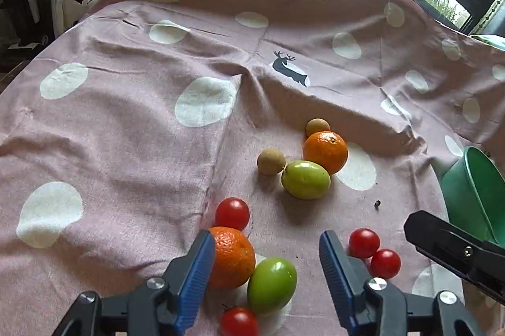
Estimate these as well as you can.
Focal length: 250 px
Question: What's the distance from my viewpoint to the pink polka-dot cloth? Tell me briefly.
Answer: Roughly 0.200 m.

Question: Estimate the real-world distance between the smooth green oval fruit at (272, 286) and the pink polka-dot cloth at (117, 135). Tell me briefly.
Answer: It comes to 0.189 m.

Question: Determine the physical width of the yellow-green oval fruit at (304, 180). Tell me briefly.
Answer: My estimate is 0.045 m.

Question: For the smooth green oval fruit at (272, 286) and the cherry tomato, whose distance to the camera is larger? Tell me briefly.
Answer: The cherry tomato is farther.

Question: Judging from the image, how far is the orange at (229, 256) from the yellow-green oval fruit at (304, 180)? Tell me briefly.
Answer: About 0.098 m apart.

